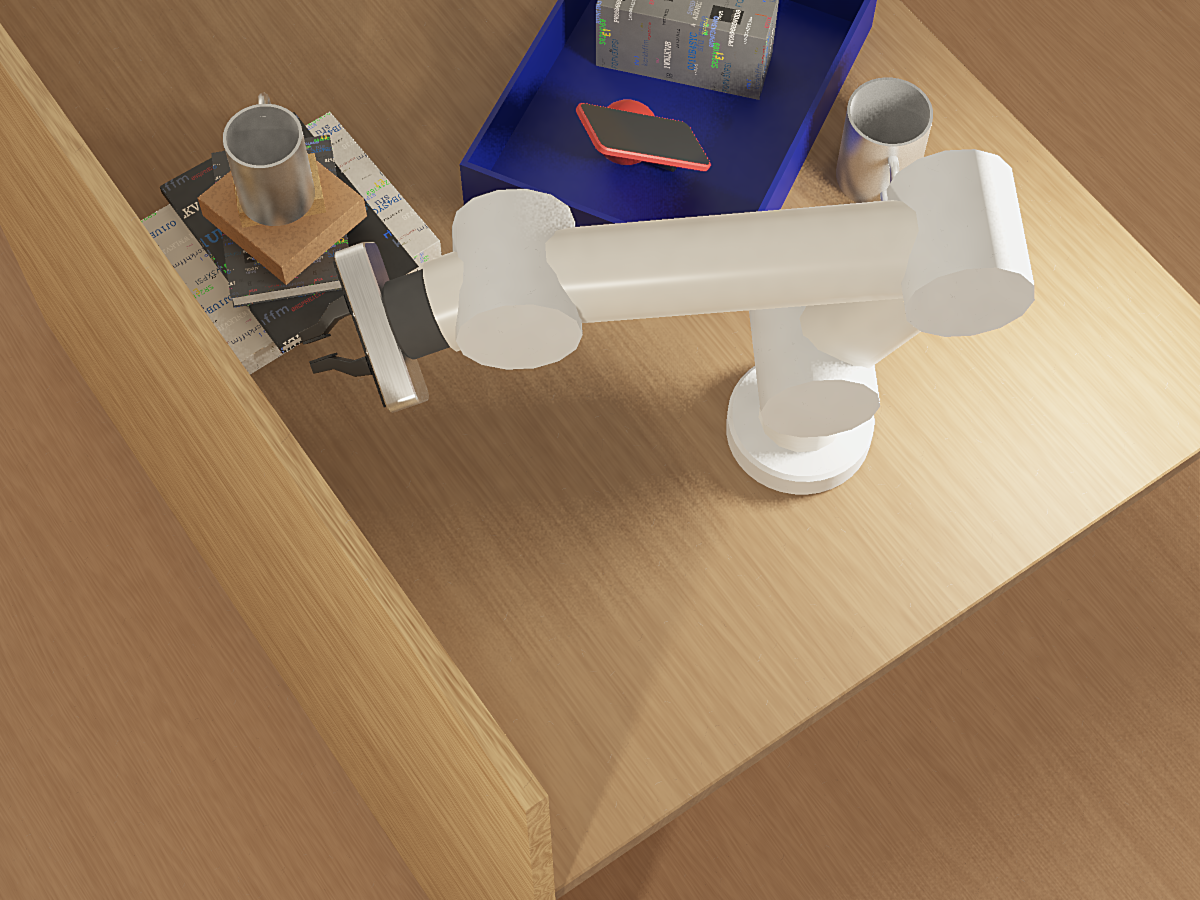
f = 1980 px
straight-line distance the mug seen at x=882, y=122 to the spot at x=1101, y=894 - 1.1 m.
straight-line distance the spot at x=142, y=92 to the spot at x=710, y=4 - 0.6 m.
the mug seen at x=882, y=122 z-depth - 2.1 m.
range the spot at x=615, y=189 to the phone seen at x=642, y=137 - 0.1 m.
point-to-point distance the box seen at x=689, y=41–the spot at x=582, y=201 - 0.2 m.
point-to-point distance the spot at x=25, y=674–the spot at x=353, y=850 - 0.5 m.
